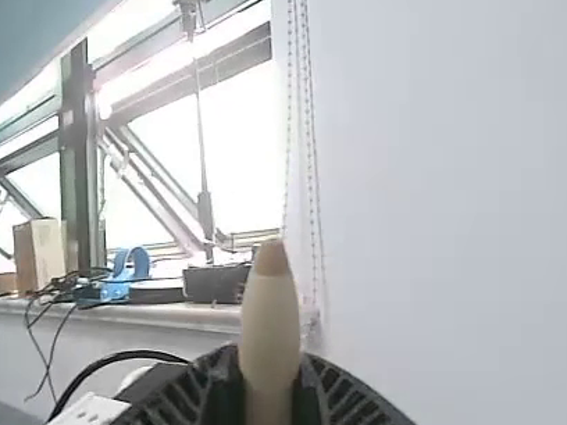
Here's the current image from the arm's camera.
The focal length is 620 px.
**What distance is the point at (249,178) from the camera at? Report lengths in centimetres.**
It's about 93.4 centimetres away.

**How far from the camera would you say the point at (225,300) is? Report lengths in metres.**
It's about 0.785 metres away.

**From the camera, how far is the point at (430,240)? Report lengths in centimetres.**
Maybe 57.4 centimetres.

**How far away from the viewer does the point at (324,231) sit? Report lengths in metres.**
Roughly 0.680 metres.

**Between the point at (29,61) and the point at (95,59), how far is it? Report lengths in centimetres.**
About 11.9 centimetres, straight-line.

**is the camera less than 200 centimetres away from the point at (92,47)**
Yes.

